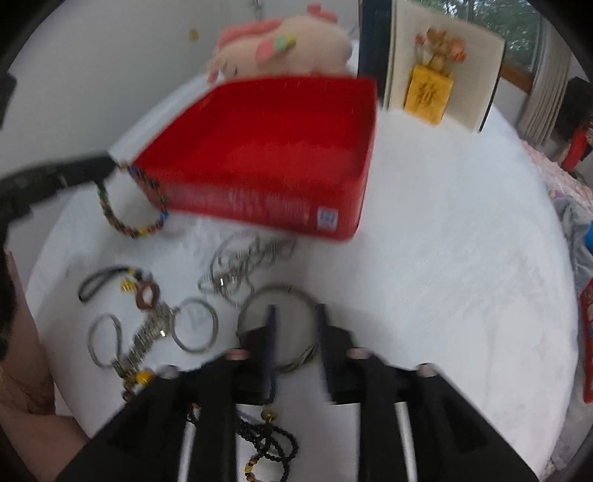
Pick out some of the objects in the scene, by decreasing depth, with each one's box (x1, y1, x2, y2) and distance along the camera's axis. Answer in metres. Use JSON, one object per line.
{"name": "red plastic tray", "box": [135, 77, 376, 239], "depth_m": 0.256}
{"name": "silver bangle", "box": [236, 284, 318, 373], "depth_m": 0.150}

